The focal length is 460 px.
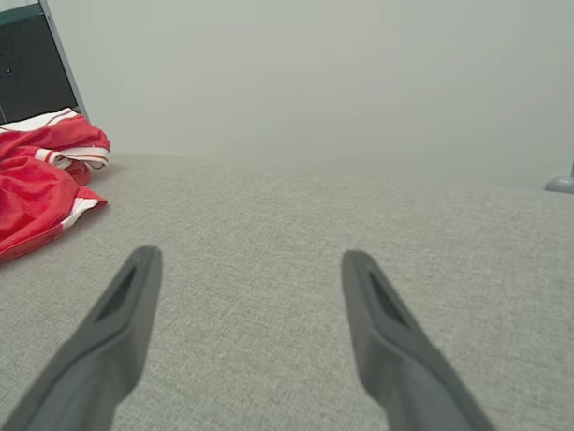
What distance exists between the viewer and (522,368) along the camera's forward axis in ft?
0.673

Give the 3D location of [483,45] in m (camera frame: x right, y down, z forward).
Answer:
(0.237, -0.205, 0.577)

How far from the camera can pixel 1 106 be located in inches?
72.01

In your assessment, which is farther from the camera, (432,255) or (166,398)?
(432,255)

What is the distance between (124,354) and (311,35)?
2.222 feet

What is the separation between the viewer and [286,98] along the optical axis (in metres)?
0.765

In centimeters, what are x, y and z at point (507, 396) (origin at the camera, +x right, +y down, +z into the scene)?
(9.3, 7.6, 19.3)

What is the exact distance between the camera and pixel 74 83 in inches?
41.56

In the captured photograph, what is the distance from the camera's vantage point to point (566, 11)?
0.519m

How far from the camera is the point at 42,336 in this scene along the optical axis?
26.8 cm

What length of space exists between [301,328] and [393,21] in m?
0.505

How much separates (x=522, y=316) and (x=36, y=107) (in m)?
2.133

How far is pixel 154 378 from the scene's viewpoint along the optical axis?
22.7 cm

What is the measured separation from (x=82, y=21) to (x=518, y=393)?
1020mm

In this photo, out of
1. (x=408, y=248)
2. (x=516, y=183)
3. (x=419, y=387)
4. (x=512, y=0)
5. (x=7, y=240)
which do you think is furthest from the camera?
(x=516, y=183)

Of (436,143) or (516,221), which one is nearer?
(516,221)

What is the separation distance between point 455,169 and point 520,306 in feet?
1.510

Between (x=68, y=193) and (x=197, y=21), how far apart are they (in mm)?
498

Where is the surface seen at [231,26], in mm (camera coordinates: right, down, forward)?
(-90, -305, 751)

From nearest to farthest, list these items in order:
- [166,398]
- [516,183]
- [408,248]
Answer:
1. [166,398]
2. [408,248]
3. [516,183]

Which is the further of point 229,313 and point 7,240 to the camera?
point 7,240

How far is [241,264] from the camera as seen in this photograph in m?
0.305

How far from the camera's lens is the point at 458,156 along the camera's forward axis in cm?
65.8
